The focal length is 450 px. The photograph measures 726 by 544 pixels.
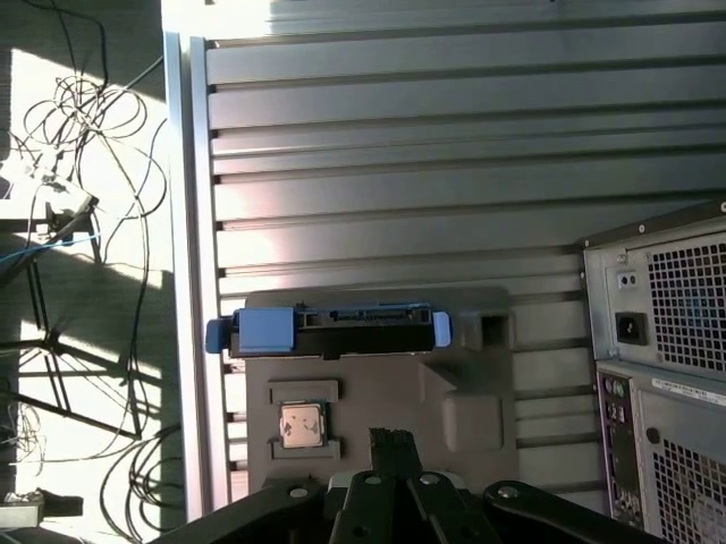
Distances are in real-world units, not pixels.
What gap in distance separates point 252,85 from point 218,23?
0.063m

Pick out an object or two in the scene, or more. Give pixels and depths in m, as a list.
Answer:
- disk (363, 324): 0.221 m
- small square chip (303, 425): 0.349 m
- fixture (478, 396): 0.230 m

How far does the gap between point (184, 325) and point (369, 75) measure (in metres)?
0.265

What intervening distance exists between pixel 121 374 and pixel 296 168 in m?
1.061

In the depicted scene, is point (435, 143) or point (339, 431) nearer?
point (339, 431)

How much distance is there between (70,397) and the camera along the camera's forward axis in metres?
1.183

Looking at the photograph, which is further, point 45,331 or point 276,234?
point 45,331

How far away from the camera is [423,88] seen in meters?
0.386

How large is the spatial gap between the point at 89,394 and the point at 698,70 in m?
1.389

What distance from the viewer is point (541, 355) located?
0.375m

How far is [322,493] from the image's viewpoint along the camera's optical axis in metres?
0.106

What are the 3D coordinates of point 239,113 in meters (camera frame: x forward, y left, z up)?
(0.382, 0.105, 0.141)

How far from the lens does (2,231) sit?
1172 millimetres

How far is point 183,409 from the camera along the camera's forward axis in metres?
0.367

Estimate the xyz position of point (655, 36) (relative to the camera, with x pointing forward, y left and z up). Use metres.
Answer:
(0.394, -0.259, 0.214)

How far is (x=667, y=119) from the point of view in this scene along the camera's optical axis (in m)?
0.390

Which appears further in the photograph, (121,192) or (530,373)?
(121,192)

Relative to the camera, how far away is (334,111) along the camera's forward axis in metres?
0.384
